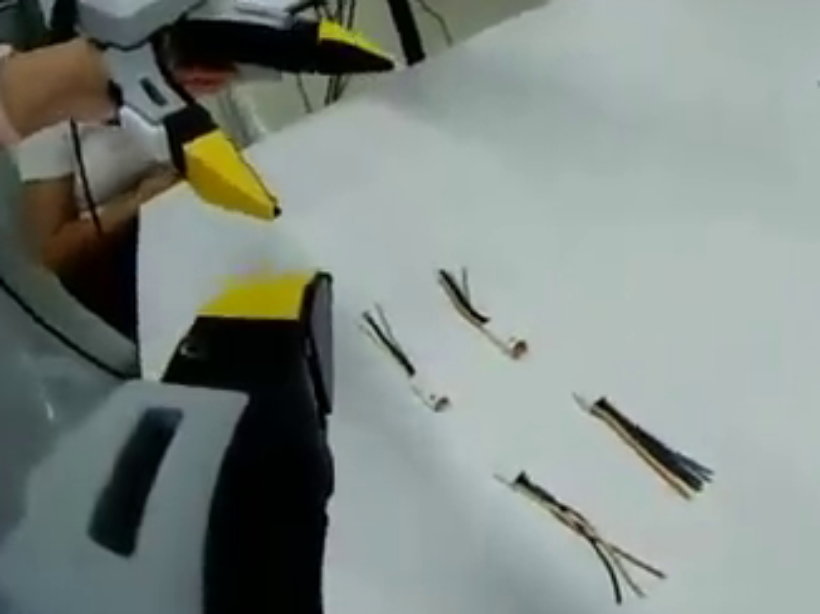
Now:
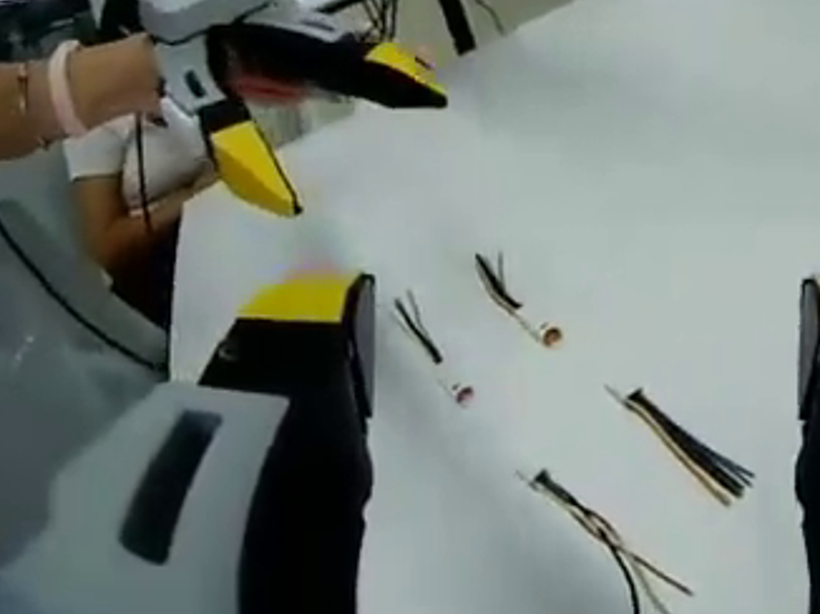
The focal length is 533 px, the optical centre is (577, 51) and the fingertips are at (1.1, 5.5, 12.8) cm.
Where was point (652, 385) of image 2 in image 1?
[614, 392]
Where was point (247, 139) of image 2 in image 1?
[218, 146]
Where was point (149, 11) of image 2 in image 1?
[96, 16]
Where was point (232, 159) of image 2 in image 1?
[203, 165]
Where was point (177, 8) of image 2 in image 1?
[129, 13]
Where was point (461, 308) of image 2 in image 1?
[430, 322]
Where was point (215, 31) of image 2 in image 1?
[161, 32]
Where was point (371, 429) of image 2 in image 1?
[330, 424]
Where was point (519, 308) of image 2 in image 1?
[486, 322]
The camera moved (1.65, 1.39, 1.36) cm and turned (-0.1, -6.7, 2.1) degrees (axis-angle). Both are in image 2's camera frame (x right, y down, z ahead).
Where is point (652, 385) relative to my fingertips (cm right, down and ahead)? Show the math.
Match in image 1: (614, 392)
Lens distortion: noticeable, but triangulation still works here
Corrected for the turn = (614, 392) rotated by (0.1, 6.7, -2.1) degrees = (690, 394)
Disparity in x = 690 - 652 = 38 px
Pixels from centre = 690 - 577 = 113 px
Depth = (focal length * move right - pixels from centre * move ahead) / disparity = (533 * 1.65 - 113 * 1.36) / 38 = (879.45 - 153.68) / 38 = 725.77 / 38 = 19.1 cm
Right of the camera ~ 3.1 cm
Down from the camera ~ 14.0 cm
Offset = (right, down, depth) - fingertips = (3.1, 14.0, 19.1) - (1.1, 5.5, 12.8) = (2.0, 8.5, 6.3) cm
Is that point where the fingertips would close? no
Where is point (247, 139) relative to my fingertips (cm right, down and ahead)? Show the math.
Match in image 1: (218, 146)
Lens distortion: too large to triangulate
Estimated depth ~ 21.3 cm
Right of the camera ~ -15.5 cm
Down from the camera ~ 4.1 cm
Offset = (right, down, depth) - fingertips = (-15.5, 4.1, 21.3) - (1.1, 5.5, 12.8) = (-16.6, -1.4, 8.5) cm
Is that point where the fingertips would close? no
